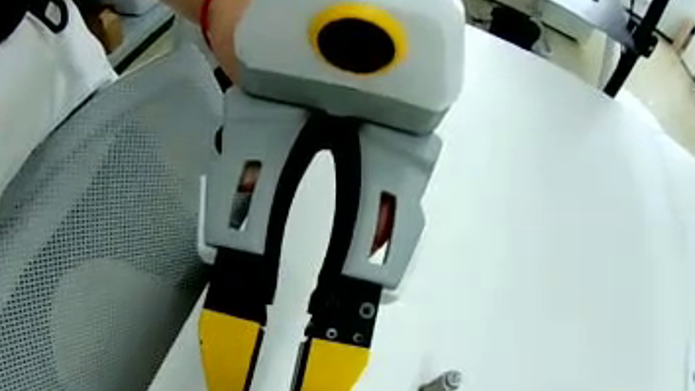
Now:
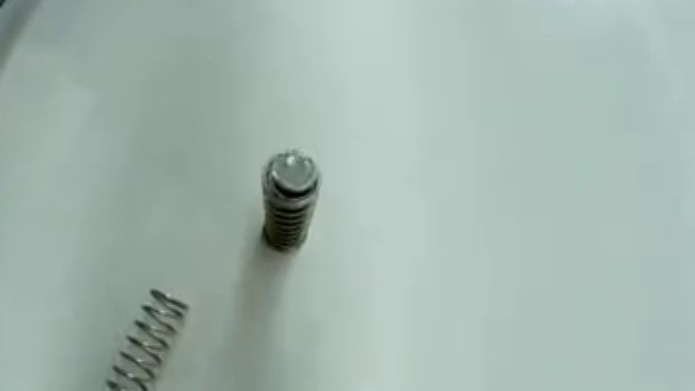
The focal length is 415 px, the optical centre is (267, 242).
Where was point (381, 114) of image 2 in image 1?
[479, 339]
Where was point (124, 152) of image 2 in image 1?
hidden
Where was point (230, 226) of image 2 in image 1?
[403, 384]
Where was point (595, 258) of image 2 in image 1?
out of view
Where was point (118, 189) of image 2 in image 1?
hidden
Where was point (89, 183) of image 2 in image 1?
hidden
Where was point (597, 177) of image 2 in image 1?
[583, 381]
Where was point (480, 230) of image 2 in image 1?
out of view
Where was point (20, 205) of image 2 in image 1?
[291, 346]
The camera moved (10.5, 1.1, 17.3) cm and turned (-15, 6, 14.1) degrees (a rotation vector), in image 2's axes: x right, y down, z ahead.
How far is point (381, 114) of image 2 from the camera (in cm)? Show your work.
Match in image 1: (479, 339)
Lens distortion: too large to triangulate
Depth by eye ~ 17.6 cm
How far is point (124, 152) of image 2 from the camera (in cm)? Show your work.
Match in image 1: hidden, so can't triangulate
Depth by eye ~ 17.0 cm
